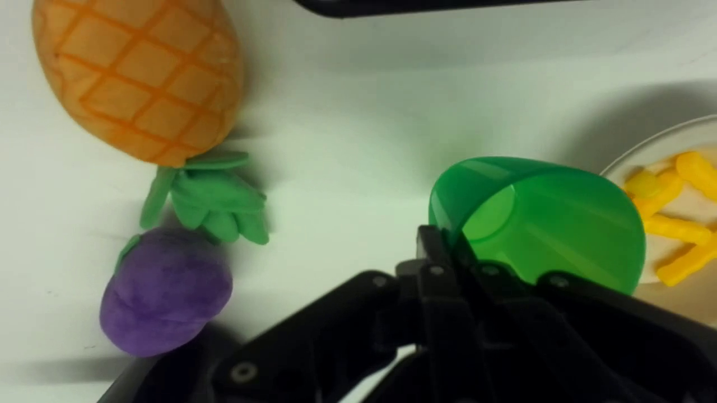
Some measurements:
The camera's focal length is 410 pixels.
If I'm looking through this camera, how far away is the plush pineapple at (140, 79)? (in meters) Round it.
0.17 m
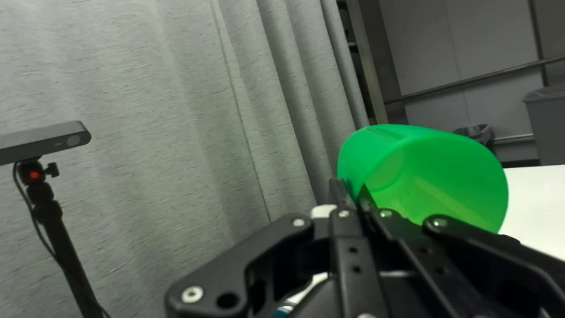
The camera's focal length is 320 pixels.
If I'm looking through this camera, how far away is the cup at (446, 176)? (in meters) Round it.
0.19 m
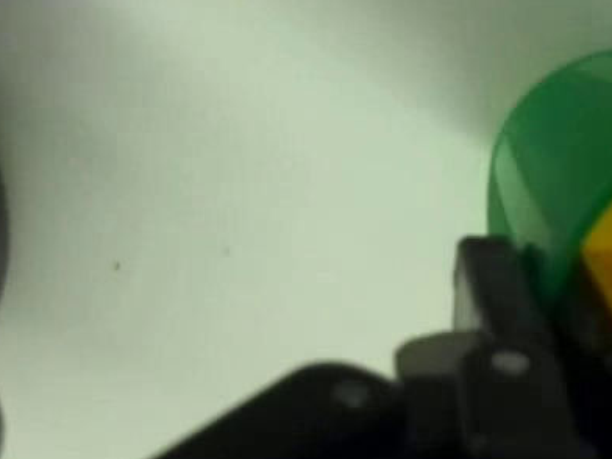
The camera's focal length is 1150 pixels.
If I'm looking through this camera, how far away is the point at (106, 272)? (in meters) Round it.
0.28 m
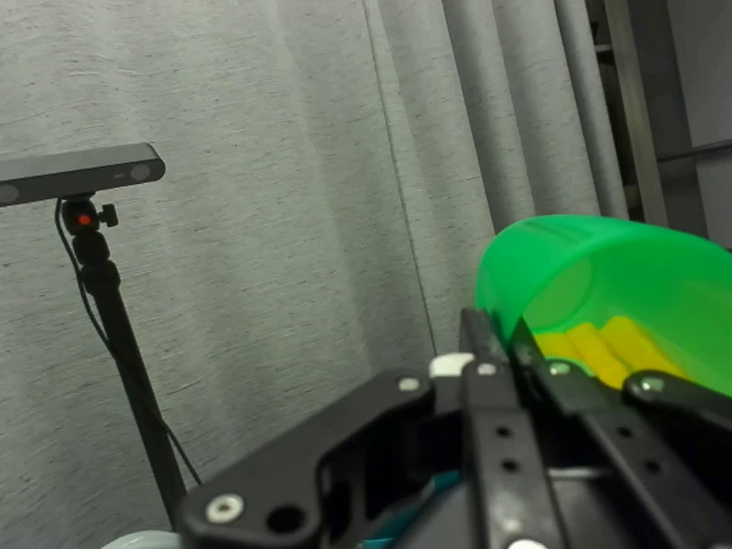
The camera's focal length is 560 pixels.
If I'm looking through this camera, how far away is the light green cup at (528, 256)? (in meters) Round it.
0.17 m
